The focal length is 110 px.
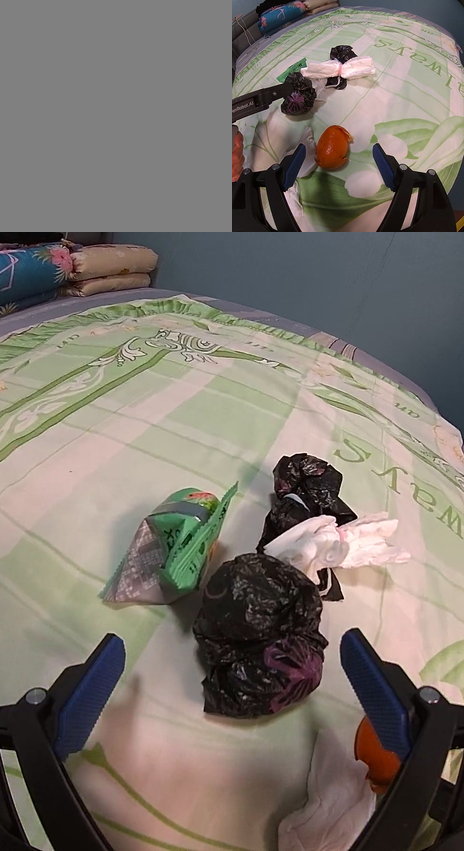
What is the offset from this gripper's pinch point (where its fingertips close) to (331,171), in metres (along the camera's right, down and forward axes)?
(-0.013, 0.044, 0.013)

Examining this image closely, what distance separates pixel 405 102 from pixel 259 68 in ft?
1.960

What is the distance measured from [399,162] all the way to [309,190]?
0.139 meters

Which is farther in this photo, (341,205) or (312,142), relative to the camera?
(312,142)

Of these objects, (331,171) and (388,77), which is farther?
(388,77)

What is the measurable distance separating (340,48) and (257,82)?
13.46 inches

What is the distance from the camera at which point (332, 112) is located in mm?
192

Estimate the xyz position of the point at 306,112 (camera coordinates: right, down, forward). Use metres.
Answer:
(-0.077, -0.006, 0.197)

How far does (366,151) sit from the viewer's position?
0.153 metres

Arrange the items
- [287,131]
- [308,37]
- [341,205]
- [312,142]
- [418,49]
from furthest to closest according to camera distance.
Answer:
[308,37]
[418,49]
[287,131]
[312,142]
[341,205]

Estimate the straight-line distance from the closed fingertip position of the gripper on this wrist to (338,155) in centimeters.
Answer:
1.4

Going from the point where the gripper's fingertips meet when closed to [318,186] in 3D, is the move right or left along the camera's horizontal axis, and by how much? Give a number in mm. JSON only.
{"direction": "left", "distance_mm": 33}

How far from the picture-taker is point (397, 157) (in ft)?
0.462

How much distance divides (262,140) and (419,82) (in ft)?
1.187

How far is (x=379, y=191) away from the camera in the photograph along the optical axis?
122 mm

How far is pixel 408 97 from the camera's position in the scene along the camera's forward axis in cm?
18.5

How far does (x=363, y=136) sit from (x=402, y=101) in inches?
3.90

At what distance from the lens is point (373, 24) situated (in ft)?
1.243

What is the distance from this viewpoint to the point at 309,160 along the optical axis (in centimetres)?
14.2

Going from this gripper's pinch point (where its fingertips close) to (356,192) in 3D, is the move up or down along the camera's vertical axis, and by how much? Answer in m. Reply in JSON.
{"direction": "down", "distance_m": 0.069}

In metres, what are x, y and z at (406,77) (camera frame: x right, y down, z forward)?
(0.131, -0.083, 0.207)

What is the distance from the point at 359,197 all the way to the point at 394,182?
3.37 inches

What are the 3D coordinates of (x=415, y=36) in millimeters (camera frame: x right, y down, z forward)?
(288, -323, 296)

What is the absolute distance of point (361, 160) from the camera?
0.146m

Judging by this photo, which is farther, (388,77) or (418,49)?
(418,49)

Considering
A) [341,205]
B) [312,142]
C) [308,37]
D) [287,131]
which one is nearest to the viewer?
[341,205]

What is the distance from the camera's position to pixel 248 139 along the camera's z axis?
0.182m
